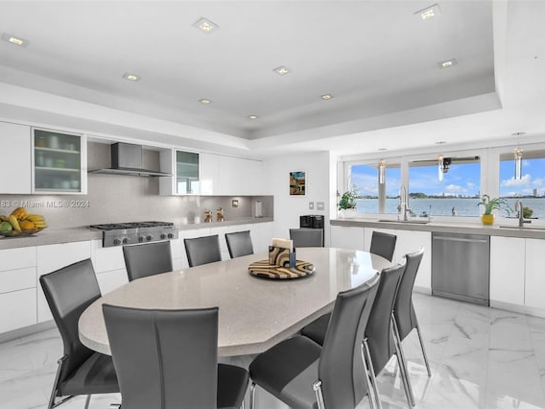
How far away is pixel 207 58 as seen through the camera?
8.50 feet

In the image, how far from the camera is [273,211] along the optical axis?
5777mm

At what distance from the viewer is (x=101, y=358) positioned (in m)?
1.58

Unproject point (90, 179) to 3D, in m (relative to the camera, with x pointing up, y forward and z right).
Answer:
(0.32, 3.92, -2.27)

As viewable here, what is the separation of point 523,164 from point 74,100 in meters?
5.24

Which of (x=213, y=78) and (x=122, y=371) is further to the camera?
(x=213, y=78)

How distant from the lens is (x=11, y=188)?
299cm

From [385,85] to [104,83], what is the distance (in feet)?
9.23

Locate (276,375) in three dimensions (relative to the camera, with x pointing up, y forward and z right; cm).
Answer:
(-79, 144, 2)

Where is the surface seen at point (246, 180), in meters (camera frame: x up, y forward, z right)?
(0.43, 5.56, -0.47)

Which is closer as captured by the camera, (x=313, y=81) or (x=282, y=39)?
(x=282, y=39)

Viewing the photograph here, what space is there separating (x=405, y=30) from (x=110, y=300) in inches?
98.9

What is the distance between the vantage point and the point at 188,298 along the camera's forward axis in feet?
5.44

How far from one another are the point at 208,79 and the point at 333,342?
8.73 feet

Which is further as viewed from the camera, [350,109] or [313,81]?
[350,109]

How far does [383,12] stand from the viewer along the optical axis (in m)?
1.97

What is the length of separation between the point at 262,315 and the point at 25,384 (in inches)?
79.1

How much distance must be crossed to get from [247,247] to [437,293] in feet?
8.51

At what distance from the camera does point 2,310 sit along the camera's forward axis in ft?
9.17

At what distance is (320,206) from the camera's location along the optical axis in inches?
202

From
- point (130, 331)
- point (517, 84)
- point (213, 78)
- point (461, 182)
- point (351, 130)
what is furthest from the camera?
point (461, 182)

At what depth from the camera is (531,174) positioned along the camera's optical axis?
3991mm

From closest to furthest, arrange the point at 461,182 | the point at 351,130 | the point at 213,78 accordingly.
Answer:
1. the point at 213,78
2. the point at 351,130
3. the point at 461,182
